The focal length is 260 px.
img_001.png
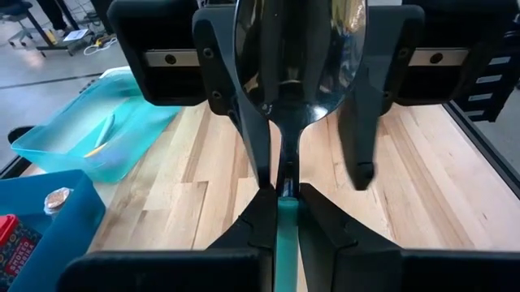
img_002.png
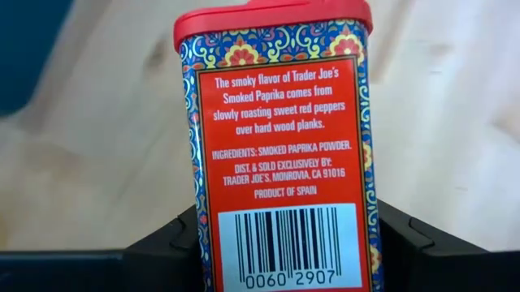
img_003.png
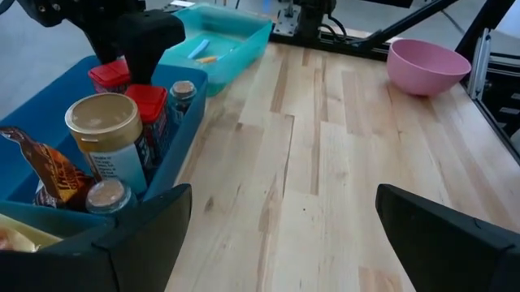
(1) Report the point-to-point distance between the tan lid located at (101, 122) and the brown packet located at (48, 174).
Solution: 0.057 m
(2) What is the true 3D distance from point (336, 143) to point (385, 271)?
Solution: 0.192 m
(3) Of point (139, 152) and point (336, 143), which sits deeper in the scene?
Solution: point (336, 143)
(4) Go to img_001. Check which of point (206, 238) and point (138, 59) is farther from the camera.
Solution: point (206, 238)
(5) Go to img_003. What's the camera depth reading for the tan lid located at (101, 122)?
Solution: 0.229 m
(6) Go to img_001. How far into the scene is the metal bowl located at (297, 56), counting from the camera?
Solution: 0.080 m
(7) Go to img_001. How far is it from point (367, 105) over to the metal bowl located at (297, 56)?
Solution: 0.040 m
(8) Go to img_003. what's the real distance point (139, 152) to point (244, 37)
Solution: 0.451 m
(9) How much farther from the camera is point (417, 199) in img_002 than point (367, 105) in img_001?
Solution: 0.066 m
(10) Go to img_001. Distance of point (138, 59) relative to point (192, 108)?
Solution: 0.403 m
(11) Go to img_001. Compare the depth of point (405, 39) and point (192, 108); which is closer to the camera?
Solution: point (405, 39)
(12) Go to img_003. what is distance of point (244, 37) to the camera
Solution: 0.619 m
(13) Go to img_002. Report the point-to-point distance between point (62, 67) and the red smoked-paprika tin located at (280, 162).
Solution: 0.144 m
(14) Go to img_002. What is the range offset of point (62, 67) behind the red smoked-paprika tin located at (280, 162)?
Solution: 0.079 m
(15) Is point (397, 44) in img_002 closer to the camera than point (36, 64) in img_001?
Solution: yes
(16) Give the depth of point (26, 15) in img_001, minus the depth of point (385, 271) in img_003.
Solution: 3.486 m
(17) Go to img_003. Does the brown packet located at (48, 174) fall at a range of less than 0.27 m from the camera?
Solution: yes
